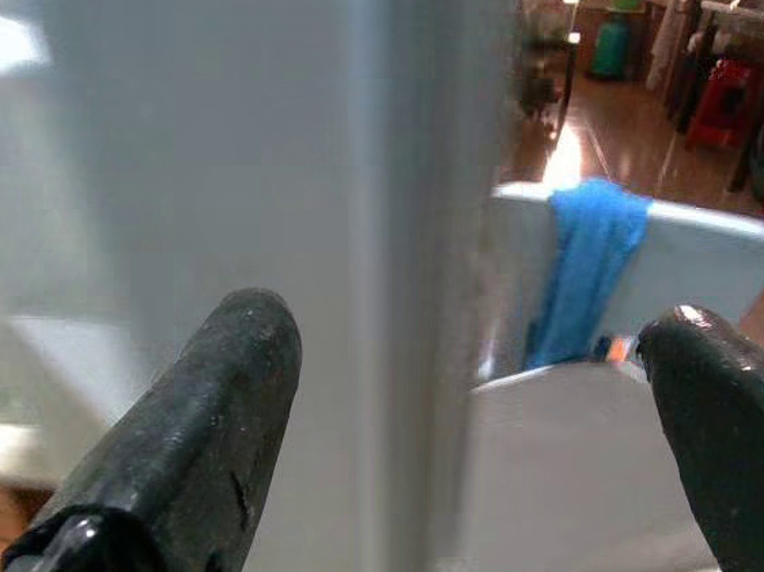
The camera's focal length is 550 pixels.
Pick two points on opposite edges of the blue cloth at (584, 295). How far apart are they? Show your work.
Real size ~ 23.7 cm
Edges: (575, 359), (602, 179)
Size in the image = sqrt((602 - 575)**2 + (359 - 179)**2) = 182 px
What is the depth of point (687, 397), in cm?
8.7
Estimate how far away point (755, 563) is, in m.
0.071
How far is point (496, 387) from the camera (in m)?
0.689
